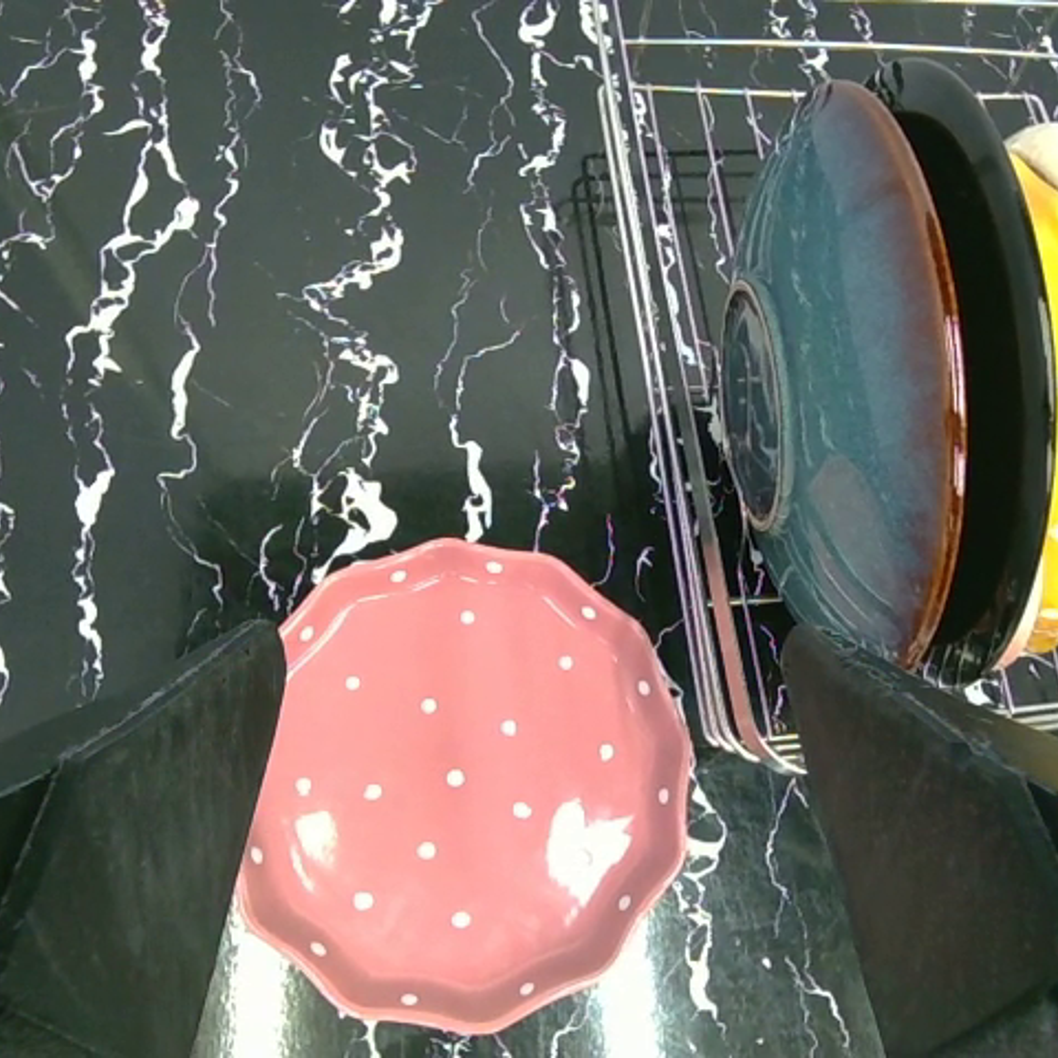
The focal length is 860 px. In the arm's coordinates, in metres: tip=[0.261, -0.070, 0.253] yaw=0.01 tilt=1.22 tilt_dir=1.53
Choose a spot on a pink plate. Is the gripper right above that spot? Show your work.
Pink plate: at (468, 832)
Where the gripper would land: (474, 769)
Error right in the image ≈ -0.002 m
Error up in the image ≈ -0.026 m
Image right, in the arm's axes = (cos(yaw), sin(yaw)) = (cos(0.01), sin(0.01)) = (1.000, 0.010)
Image up, in the arm's axes = (-sin(yaw), cos(yaw)) = (-0.010, 1.000)
Move = error right × image right + error up × image up = -0.002 × (1.000, 0.010) + (-0.026) × (-0.010, 1.000) = (-0.002, -0.026) m
New position = tip + move = (0.261, -0.070) + (-0.002, -0.026) = (0.259, -0.096) m
Length of the move = √((-0.002)² + (-0.026)²) = 0.026 m
Lined up (within 0.02 m)? 0.026 ≥ 0.02, so no
